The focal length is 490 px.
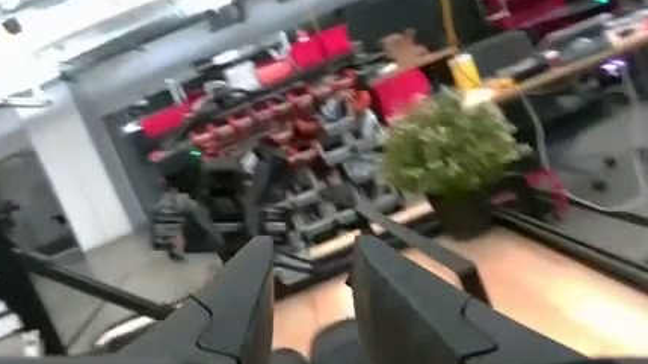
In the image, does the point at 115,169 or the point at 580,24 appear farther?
the point at 115,169

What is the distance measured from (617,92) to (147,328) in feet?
13.11

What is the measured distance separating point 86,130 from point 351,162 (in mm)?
3743

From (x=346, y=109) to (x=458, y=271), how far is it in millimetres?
2152

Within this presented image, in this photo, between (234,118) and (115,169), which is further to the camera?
(115,169)

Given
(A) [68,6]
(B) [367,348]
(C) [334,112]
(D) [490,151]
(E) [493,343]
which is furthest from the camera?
(A) [68,6]

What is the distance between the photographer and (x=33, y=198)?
4.86m

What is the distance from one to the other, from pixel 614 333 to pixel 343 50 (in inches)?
81.06

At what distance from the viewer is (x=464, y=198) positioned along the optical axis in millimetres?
712

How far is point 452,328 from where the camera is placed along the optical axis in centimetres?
6.7

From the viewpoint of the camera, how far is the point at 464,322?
0.228 ft

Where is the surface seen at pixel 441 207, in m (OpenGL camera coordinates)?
(0.167, -0.037, -0.734)

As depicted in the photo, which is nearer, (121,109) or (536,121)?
(536,121)

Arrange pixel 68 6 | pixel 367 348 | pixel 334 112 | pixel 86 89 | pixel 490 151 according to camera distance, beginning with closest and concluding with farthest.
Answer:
pixel 367 348
pixel 490 151
pixel 334 112
pixel 68 6
pixel 86 89

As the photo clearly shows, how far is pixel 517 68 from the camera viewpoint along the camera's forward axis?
8.636 ft

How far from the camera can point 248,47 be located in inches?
192.07

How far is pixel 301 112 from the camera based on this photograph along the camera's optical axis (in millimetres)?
2379

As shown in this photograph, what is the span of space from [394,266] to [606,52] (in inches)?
107.68

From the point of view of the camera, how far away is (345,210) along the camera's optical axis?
2471 mm

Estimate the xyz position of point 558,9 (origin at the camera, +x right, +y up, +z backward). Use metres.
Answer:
(2.124, 1.581, -4.714)

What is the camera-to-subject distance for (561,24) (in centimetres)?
469.0

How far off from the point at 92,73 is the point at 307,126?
3.63 meters

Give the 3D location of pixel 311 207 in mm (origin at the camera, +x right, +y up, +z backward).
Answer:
(-67, -127, -2446)
